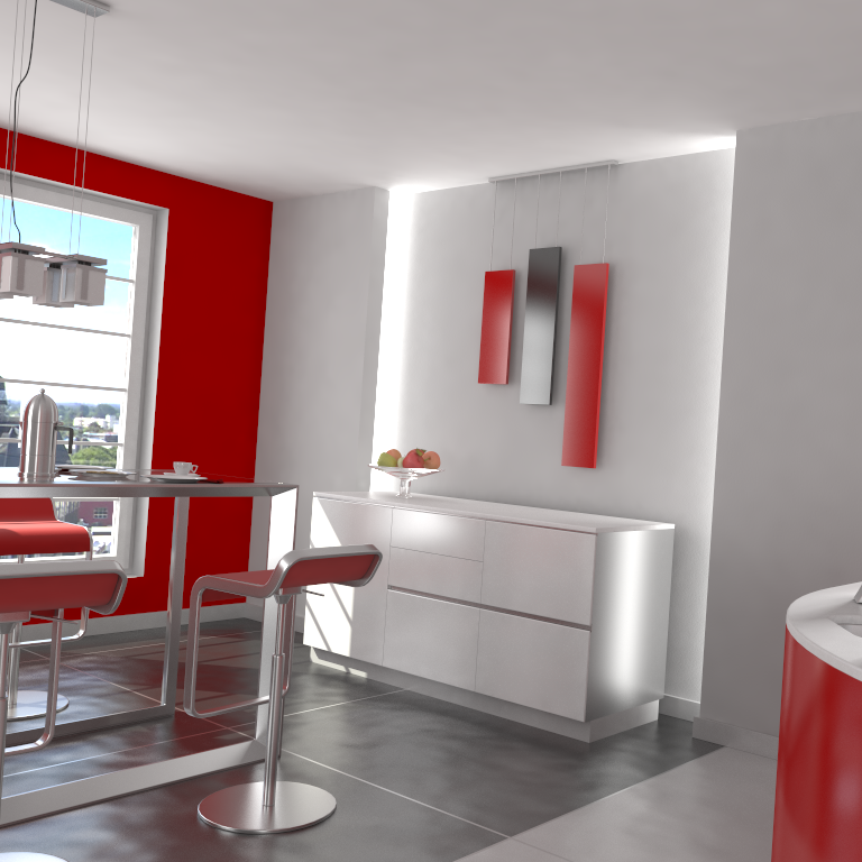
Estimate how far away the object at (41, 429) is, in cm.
330.1
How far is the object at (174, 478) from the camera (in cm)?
341.6
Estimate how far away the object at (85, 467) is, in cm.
368.3
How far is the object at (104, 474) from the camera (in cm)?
345.1
